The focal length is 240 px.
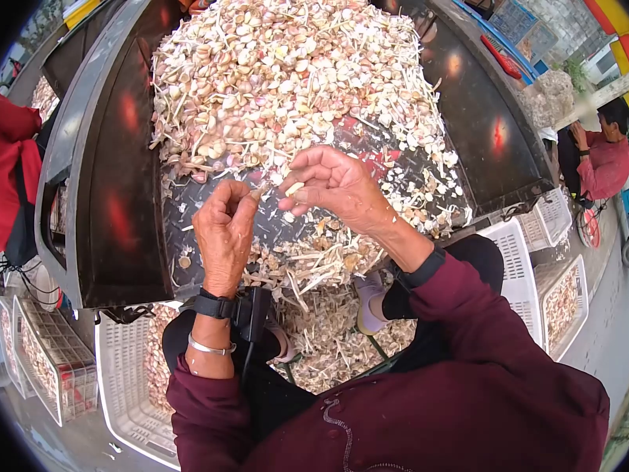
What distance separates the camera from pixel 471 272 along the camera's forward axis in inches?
10.87

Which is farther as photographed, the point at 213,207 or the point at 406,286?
the point at 406,286

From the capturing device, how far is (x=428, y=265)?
0.276m

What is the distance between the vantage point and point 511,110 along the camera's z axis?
0.943 ft

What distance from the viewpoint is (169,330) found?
31.0cm

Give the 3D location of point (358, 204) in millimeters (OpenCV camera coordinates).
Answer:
(48, -35, 264)

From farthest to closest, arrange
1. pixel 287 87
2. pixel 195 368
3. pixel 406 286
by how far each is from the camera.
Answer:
pixel 287 87
pixel 406 286
pixel 195 368

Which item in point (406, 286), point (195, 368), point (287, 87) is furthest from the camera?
point (287, 87)

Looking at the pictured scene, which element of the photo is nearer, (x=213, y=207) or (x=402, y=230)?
(x=213, y=207)

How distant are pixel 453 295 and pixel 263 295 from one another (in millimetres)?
246

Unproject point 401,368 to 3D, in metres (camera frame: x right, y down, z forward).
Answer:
(0.151, 0.237, 0.365)

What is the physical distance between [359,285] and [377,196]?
536mm

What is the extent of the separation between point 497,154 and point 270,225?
1.527ft

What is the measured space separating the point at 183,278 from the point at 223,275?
0.188 meters

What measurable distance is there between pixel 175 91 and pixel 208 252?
1.168 feet

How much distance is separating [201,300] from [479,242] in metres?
0.452

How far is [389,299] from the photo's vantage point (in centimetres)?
58.2

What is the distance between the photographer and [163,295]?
34.8 cm

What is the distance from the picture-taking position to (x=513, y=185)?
345 mm

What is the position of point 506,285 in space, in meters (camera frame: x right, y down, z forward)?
(0.706, 0.189, 0.674)

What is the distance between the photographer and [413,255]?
0.285 meters

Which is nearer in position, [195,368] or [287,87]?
[195,368]

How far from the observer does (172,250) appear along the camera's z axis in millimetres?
393
